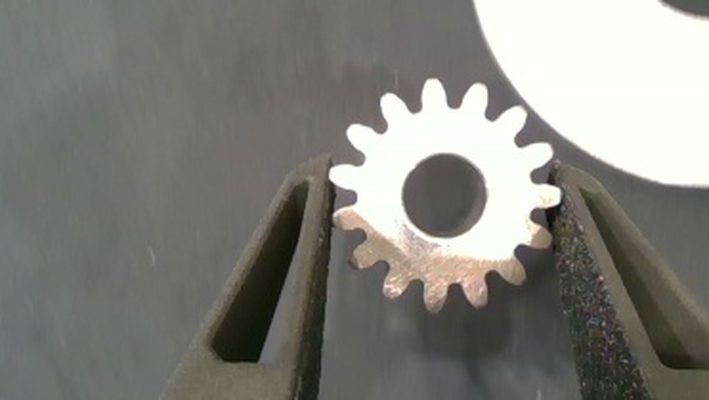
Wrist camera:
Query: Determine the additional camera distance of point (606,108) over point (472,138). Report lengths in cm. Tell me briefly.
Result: It's 6.9 cm farther away.
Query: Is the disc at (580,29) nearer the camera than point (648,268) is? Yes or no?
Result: No
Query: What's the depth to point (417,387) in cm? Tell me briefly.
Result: I'd estimate 18.6 cm.
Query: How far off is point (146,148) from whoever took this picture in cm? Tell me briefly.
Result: Point (146,148) sits about 19.3 cm away.
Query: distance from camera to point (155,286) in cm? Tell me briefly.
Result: Its depth is about 19.2 cm.
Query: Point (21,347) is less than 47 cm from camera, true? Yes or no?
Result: Yes
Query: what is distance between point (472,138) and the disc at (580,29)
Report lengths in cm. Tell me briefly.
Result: roughly 9.2 cm
